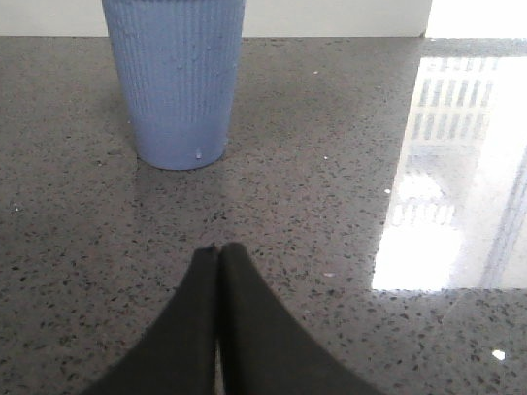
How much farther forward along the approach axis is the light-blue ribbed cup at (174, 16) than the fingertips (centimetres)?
Something like 13.7 cm.

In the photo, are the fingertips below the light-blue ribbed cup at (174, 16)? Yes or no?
Yes.

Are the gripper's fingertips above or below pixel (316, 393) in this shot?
In the shot, the gripper's fingertips are above pixel (316, 393).

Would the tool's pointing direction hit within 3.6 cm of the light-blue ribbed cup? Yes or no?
no

